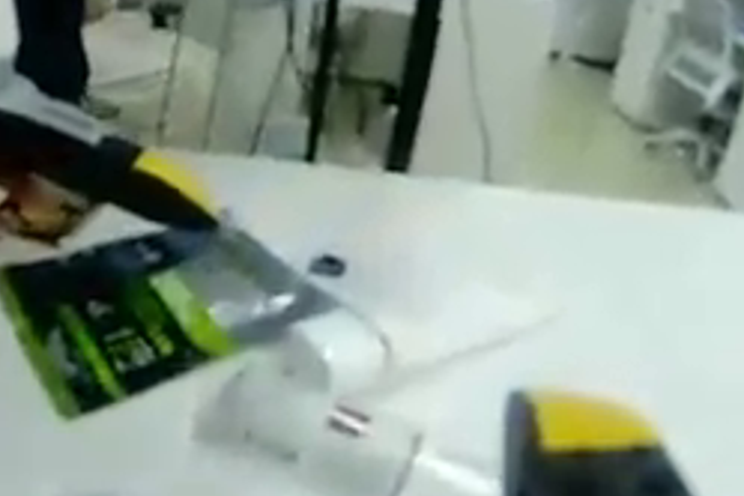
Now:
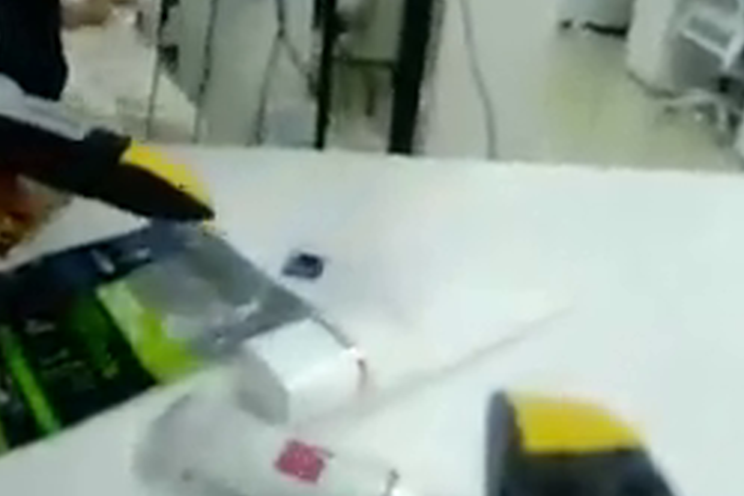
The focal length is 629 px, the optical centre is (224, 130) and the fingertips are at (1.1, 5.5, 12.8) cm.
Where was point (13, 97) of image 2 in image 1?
[30, 97]
